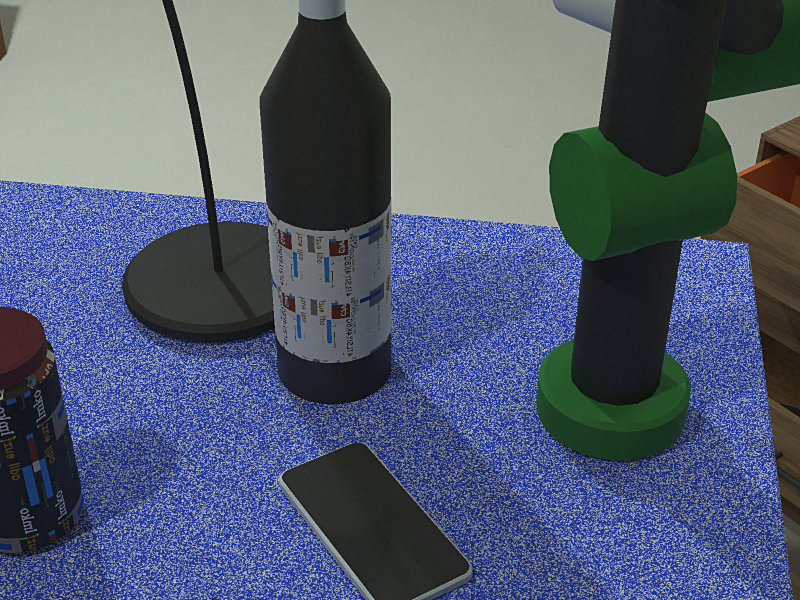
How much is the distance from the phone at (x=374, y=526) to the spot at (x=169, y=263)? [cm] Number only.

34.1

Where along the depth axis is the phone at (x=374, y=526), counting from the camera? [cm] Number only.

83.8

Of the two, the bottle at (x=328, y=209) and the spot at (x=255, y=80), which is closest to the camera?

bottle at (x=328, y=209)

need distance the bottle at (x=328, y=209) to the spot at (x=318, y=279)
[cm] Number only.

5.8

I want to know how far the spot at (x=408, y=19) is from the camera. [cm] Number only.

378.8

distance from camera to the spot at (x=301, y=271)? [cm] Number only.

88.2

